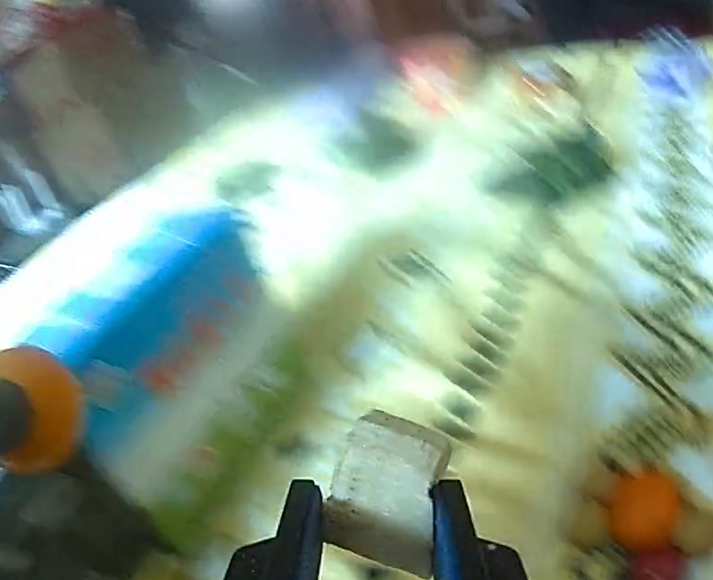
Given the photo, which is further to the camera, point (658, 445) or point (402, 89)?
point (402, 89)

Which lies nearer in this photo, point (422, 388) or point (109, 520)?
point (109, 520)

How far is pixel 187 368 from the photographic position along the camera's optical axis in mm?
325

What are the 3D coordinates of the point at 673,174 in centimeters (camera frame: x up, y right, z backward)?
(13.7, 34.4, -53.8)

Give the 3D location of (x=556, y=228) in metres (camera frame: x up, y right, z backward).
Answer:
(0.061, 0.186, -0.500)

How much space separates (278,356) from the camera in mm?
399

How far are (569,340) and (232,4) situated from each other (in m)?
2.452

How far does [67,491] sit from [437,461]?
21.6 cm

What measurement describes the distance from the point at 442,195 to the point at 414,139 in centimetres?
23.7

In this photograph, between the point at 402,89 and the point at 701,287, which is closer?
the point at 701,287

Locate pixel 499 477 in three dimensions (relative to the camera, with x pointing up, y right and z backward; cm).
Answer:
(-10.5, 8.1, -29.8)

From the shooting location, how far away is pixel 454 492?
0.359ft

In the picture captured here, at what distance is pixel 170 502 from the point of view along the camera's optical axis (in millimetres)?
308

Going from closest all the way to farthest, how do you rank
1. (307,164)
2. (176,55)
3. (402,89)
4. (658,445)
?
(658,445) < (307,164) < (402,89) < (176,55)

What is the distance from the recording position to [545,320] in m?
0.378

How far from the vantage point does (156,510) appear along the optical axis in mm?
297

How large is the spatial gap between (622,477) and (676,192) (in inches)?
14.65

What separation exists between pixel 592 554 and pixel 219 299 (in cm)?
26.6

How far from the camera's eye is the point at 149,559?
283 mm

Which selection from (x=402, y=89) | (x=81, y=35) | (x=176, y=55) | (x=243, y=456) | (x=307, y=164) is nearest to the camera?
(x=243, y=456)

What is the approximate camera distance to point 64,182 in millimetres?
1718

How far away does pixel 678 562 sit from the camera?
0.209 meters

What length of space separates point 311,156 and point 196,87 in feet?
4.272
